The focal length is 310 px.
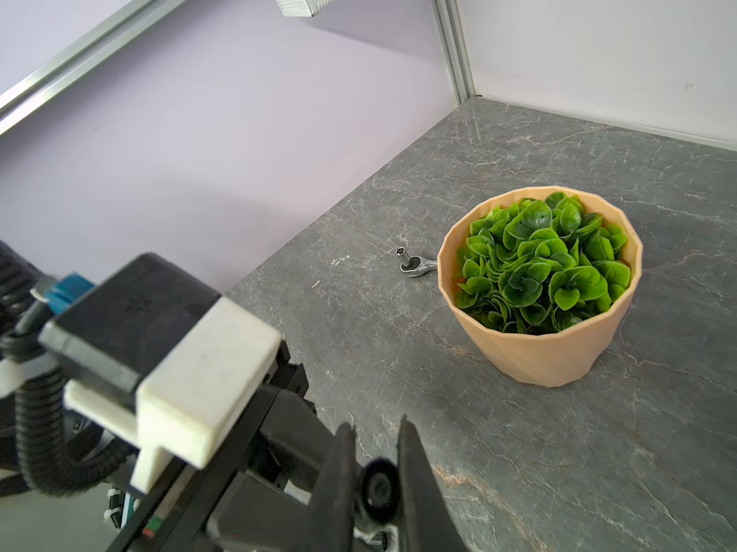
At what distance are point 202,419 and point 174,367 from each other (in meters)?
0.01

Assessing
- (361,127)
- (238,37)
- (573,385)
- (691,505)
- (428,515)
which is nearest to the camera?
(428,515)

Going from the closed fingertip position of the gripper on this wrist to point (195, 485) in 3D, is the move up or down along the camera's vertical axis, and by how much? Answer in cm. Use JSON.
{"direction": "down", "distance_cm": 2.8}

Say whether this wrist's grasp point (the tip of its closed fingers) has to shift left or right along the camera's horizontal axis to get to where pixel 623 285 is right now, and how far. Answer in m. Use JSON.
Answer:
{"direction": "right", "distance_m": 0.167}

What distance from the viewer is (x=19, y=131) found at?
442mm

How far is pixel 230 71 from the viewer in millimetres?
500

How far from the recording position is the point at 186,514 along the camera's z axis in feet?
0.39

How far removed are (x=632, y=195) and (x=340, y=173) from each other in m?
0.48

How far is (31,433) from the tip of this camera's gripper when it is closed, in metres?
0.10

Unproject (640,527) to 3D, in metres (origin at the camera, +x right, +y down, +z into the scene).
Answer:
(0.186, 0.160, 0.213)

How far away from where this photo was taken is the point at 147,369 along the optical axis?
7.3 cm

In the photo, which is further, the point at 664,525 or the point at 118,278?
the point at 664,525

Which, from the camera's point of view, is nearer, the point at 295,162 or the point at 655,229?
the point at 655,229

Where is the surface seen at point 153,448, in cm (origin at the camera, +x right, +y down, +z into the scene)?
(-6.0, 4.5, 8.9)

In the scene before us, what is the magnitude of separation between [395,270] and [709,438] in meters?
0.33

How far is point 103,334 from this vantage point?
7.3cm

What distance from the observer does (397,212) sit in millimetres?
536

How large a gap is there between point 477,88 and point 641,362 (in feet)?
1.97

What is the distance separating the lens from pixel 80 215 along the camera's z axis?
516 mm

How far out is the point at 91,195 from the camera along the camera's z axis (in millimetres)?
509

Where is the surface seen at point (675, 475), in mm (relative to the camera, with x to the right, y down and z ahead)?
(216, 132, 219)

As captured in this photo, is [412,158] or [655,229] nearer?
[655,229]

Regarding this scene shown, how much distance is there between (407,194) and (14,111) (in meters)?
0.57

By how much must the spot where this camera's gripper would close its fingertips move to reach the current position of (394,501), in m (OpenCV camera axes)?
(0.006, 0.005, -0.017)

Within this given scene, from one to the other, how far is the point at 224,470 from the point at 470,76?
75.6 cm

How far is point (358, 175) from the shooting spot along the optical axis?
0.67 m

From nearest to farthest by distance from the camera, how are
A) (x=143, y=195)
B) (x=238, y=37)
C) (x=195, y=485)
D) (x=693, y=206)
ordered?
(x=195, y=485)
(x=693, y=206)
(x=238, y=37)
(x=143, y=195)
